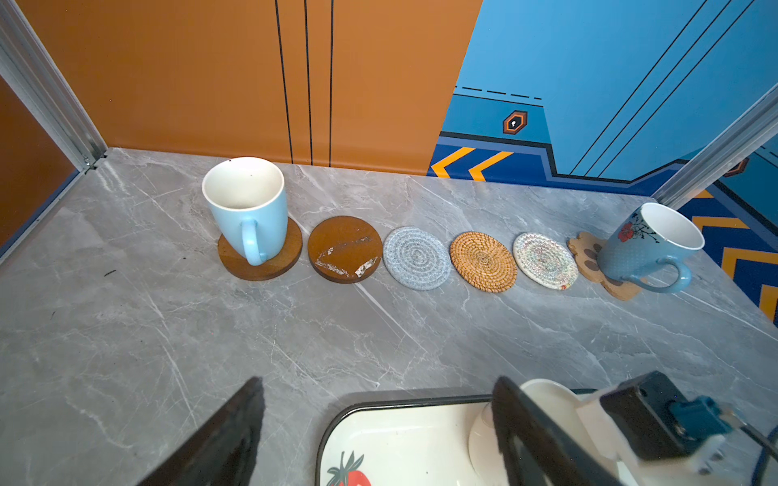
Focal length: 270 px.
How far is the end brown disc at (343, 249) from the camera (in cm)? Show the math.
Physical size: about 10.7 cm
Endpoints: (307, 249), (382, 249)
Apparent size = 382 - 307 = 75 px
Depth = focal length * physical size / apparent size = 270 * 10.7 / 75 = 38.5 cm
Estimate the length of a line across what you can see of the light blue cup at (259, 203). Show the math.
Physical size: about 7.7 cm
Endpoints: (218, 225), (285, 191)
Apparent size = sqrt((285 - 218)^2 + (225 - 191)^2) = 75 px
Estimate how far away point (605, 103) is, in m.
0.492
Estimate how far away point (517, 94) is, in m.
0.469
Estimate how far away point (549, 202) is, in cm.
56.0
